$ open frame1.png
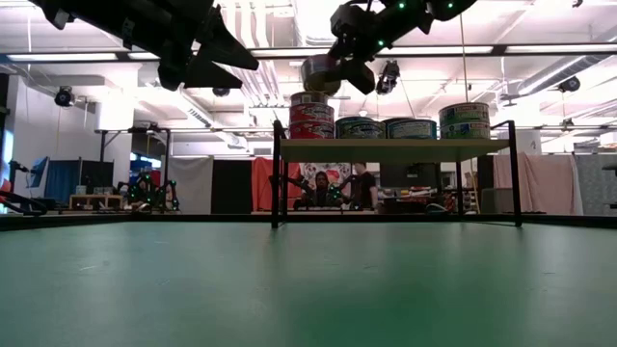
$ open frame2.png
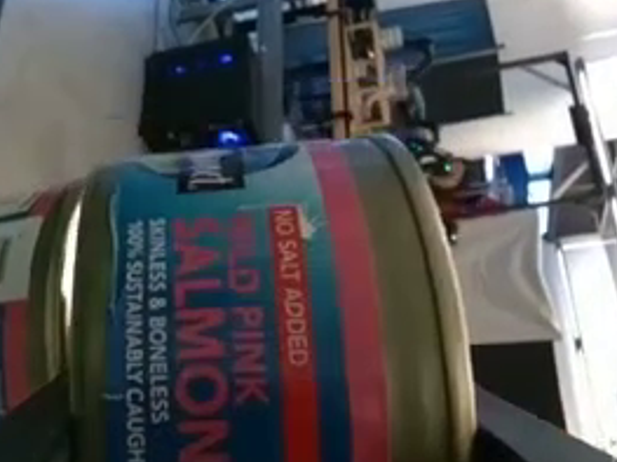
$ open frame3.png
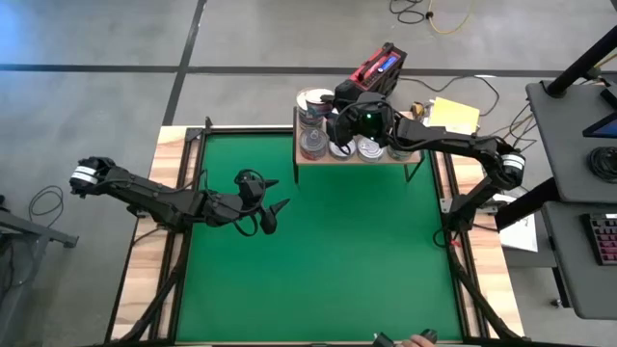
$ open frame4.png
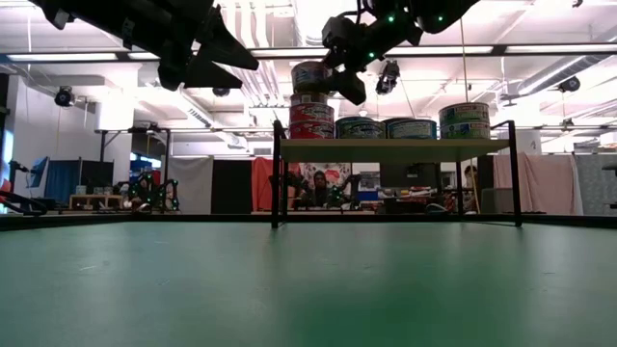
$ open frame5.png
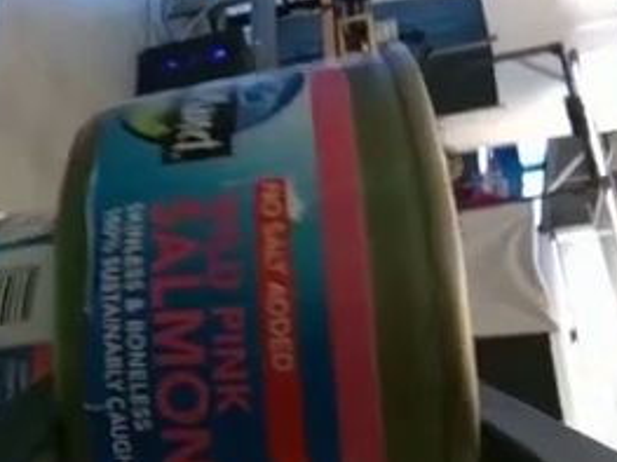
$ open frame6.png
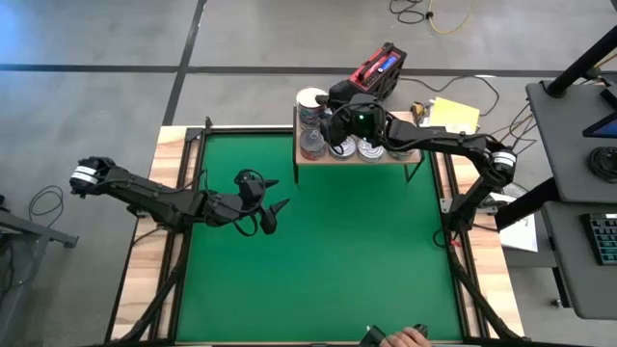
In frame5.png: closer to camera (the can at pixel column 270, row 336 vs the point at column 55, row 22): The can at pixel column 270, row 336
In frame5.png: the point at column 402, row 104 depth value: 9 centimetres
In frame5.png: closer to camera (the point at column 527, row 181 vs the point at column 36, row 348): The point at column 36, row 348
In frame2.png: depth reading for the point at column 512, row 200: 441 centimetres
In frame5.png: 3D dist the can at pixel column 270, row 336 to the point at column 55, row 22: 273 centimetres
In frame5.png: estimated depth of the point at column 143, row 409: 8 centimetres
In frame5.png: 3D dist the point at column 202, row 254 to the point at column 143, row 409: 2 centimetres
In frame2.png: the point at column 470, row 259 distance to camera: 493 centimetres
